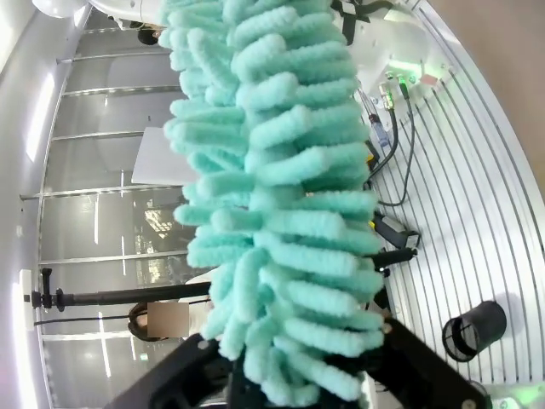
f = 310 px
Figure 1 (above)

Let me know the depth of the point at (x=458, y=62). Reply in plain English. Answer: 45 cm or so.
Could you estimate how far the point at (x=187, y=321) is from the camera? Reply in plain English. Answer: I'd estimate 135 cm.
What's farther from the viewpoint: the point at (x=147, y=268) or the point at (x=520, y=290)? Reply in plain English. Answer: The point at (x=147, y=268), by depth.
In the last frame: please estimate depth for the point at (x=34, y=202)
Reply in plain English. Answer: 213 cm.
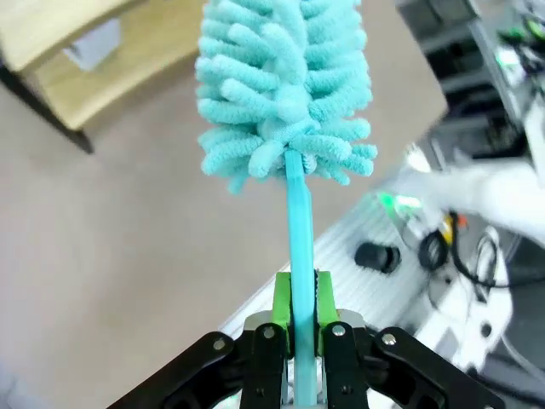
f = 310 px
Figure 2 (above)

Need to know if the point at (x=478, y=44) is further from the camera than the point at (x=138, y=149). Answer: Yes
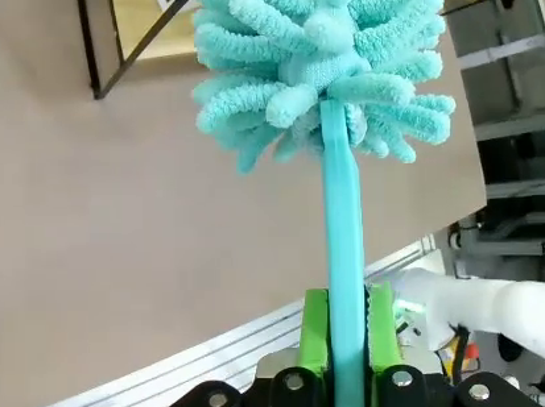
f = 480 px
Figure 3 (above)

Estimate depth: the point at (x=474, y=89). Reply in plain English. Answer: It's about 256 cm away.
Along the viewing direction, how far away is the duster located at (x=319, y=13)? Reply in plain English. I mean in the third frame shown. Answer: The duster located at (x=319, y=13) sits about 11 cm away.
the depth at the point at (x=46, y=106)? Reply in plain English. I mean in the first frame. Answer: Its depth is about 228 cm.
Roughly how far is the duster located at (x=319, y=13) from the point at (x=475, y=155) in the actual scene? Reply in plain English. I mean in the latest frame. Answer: I get 102 cm.
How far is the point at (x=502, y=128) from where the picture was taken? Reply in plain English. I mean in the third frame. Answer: Somewhere near 190 cm.
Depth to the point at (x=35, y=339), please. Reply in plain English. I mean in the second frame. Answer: 39 cm from the camera.
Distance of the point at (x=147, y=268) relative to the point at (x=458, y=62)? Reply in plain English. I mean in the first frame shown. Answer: It comes to 248 cm.
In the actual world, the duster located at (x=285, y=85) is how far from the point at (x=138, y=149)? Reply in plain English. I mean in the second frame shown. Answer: Roughly 41 cm.
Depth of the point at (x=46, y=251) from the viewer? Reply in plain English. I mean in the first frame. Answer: 212 cm, roughly.
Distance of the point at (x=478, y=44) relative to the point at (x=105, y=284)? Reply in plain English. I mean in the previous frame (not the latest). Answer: They're about 183 cm apart.
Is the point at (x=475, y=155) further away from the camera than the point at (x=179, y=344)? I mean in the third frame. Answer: Yes
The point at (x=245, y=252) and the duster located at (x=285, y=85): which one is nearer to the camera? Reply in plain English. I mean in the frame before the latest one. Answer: The duster located at (x=285, y=85) is the nearer one.
